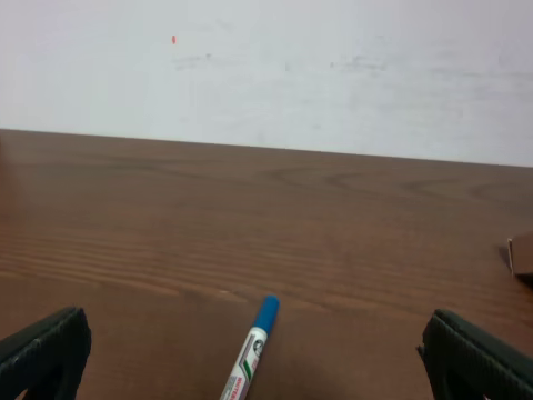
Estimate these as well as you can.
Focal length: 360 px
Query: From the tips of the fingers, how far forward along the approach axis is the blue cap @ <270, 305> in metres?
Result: ~0.165 m
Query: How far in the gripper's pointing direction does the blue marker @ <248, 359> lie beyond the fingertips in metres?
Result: ~0.111 m
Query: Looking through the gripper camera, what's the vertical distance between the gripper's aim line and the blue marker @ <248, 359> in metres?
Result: 0.143 m down
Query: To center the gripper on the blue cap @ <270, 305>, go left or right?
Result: right
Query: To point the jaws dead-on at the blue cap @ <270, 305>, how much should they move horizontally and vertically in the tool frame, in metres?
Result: 0.015 m to the right and 0.142 m down
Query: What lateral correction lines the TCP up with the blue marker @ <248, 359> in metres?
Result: 0.003 m to the left
